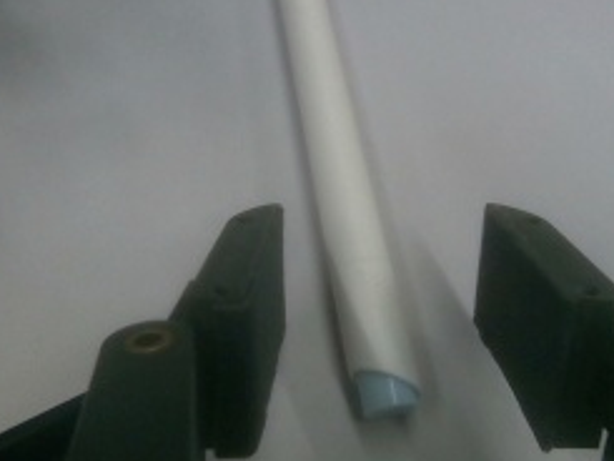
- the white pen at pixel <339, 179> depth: 12.5 centimeters
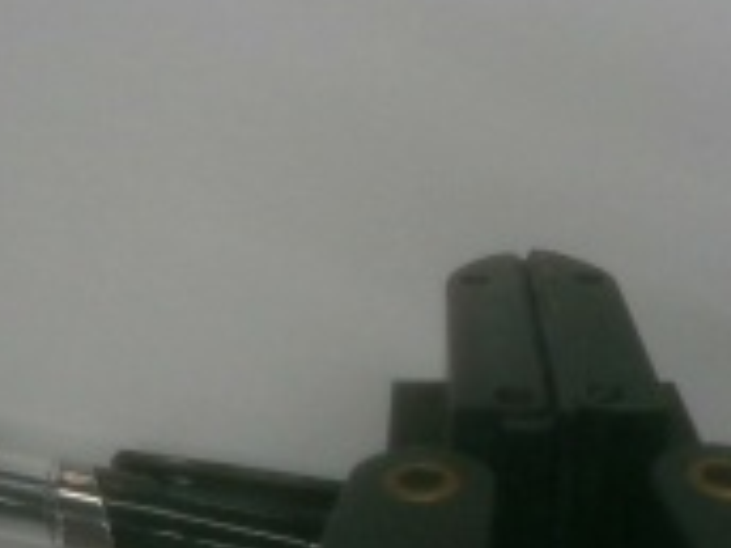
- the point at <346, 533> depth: 6.7 centimeters
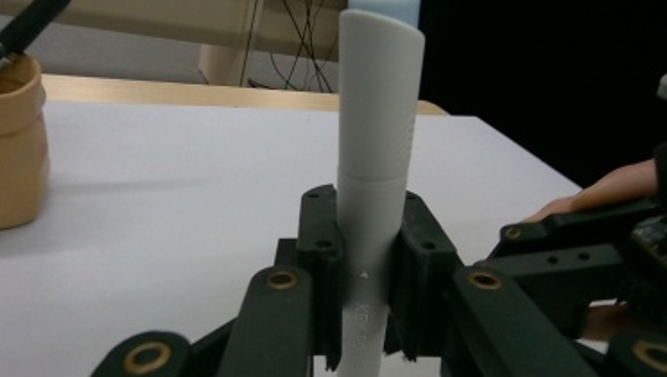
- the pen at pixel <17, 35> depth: 18.5 centimeters
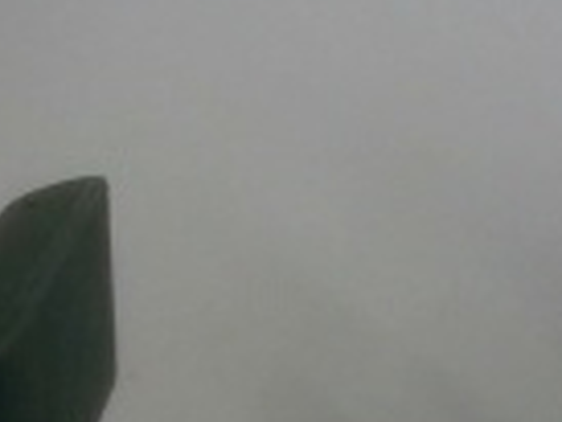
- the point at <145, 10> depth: 23.6 centimeters
